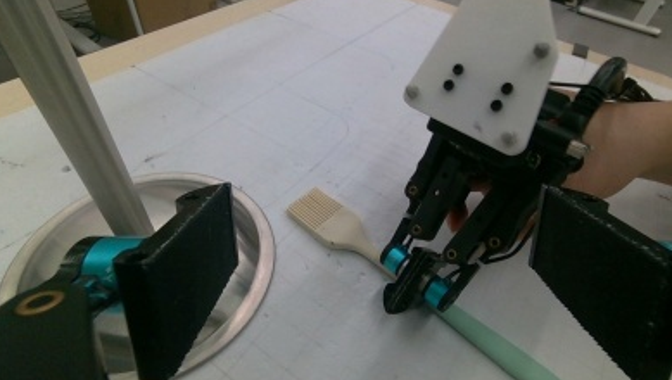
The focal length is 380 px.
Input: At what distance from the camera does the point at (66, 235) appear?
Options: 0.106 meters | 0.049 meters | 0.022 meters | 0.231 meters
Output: 0.231 meters
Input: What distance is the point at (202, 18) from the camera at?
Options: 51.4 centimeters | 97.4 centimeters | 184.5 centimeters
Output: 51.4 centimeters
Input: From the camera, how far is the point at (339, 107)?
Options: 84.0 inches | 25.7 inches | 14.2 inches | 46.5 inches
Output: 14.2 inches
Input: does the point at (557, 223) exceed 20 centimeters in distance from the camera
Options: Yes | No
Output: No
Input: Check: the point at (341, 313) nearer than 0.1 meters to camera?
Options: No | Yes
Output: No
